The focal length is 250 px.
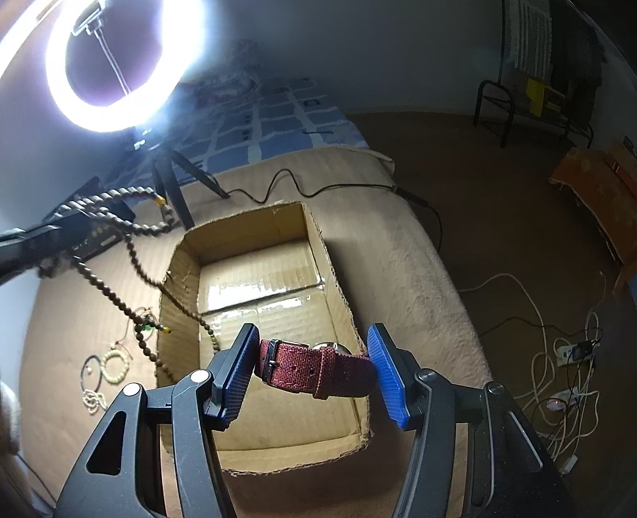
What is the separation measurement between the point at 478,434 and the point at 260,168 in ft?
1.643

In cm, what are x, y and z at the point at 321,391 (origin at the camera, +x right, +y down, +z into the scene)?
(0.3, 5.1, 8.9)

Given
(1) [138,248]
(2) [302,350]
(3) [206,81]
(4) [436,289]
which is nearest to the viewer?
(2) [302,350]

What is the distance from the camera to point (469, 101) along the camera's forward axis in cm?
124.7

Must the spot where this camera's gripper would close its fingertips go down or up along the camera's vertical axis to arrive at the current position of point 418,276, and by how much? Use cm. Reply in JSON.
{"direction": "up", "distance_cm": 2.2}

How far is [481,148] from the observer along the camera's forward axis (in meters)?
1.038

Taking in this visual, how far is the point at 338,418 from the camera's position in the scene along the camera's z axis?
188 millimetres

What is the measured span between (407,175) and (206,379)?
3.420ft

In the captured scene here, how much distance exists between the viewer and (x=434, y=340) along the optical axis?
0.226m

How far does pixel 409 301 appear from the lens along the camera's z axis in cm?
25.7

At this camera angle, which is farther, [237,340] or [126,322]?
[126,322]

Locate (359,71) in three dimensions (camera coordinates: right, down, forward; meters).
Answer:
(0.284, -1.209, 1.165)

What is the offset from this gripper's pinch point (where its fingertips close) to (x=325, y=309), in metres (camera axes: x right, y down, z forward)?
(0.011, 0.012, 0.129)

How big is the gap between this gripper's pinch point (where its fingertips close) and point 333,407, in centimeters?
11.5

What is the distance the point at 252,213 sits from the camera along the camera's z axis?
282 mm

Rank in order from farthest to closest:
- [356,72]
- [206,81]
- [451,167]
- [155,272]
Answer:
[356,72] → [451,167] → [206,81] → [155,272]

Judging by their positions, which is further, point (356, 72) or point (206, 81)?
point (356, 72)

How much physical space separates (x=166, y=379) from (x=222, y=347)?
7.7cm

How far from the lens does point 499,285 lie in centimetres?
57.1

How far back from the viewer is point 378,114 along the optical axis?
4.513 ft

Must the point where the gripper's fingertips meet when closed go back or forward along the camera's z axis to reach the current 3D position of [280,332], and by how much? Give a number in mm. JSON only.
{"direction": "forward", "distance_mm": 120}

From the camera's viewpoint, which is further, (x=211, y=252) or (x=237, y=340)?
(x=211, y=252)

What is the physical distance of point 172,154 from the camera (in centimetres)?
28.2

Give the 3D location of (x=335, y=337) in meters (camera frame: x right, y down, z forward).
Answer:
(0.022, 0.073, 0.236)

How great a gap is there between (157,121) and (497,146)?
64.93 inches

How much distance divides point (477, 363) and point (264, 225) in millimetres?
297

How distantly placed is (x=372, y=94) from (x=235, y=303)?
1.624 meters
